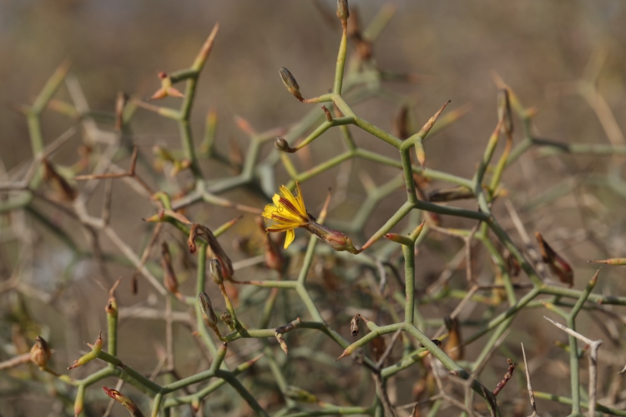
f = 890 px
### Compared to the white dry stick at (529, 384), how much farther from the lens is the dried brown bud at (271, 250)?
5.9 centimetres

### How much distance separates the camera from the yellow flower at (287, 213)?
19.3 centimetres

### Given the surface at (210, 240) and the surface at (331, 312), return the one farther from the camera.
the surface at (331, 312)

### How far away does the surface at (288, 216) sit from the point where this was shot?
19.3 centimetres

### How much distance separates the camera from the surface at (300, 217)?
19.2 centimetres

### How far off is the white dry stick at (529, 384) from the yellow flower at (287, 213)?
6.2 centimetres

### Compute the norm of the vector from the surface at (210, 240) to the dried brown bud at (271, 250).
2.5 centimetres

